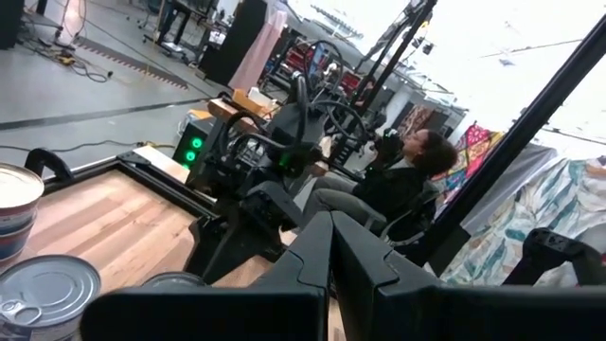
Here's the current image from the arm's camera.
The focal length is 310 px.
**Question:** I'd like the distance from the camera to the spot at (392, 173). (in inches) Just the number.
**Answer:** 77.7

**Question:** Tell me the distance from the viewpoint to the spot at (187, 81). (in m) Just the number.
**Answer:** 4.739

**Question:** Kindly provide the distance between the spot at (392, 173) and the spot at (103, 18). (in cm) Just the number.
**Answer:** 516.4

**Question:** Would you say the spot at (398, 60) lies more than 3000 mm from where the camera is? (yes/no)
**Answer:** no

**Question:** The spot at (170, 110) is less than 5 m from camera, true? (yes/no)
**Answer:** yes

